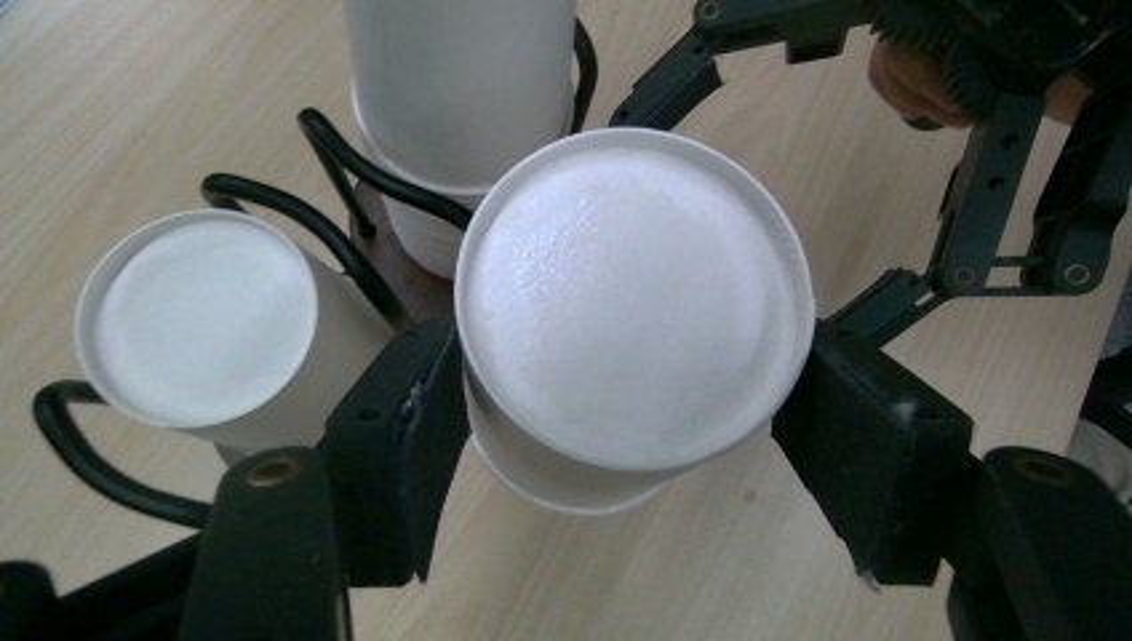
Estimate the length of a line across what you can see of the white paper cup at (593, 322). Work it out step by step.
Real span ≈ 5.1 cm
Edges: (462, 340), (809, 294)
Apparent span = √((809 - 462)² + (340 - 294)²) = 350 px
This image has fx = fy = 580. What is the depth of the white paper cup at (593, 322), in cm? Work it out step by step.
Distance = focal length × real span / apparent span = 580 × 5.1 / 350 = 8.5 cm
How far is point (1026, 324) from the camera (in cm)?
34.1
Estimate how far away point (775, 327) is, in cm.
8.5
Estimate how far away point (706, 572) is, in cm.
28.2
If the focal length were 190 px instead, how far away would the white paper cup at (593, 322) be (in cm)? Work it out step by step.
Distance = focal length × real span / apparent span = 190 × 5.1 / 350 = 2.8 cm
